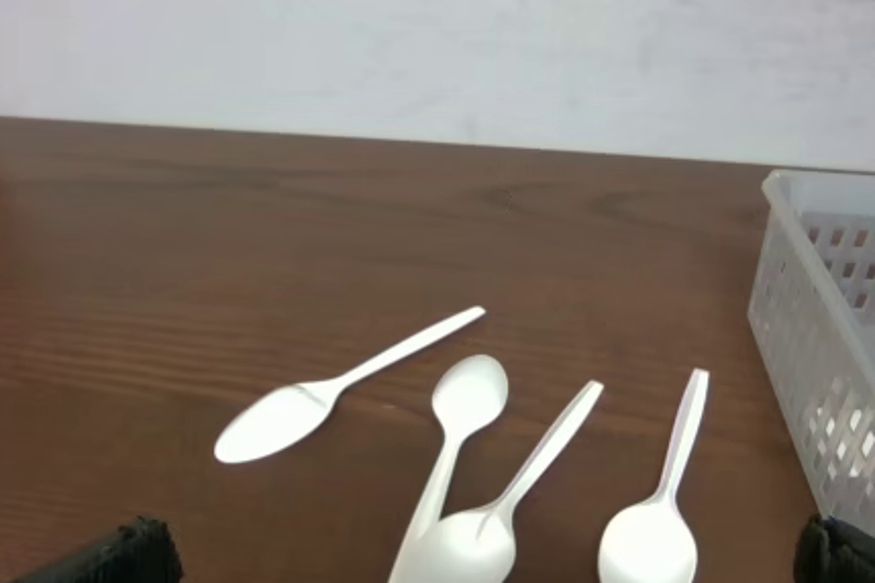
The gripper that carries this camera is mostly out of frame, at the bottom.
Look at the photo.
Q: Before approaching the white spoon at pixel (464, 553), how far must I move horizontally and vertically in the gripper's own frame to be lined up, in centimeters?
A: Left 0.6 cm, then down 12.6 cm.
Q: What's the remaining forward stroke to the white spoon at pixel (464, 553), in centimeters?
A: 12.4 cm.
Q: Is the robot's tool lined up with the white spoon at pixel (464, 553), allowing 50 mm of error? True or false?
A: false
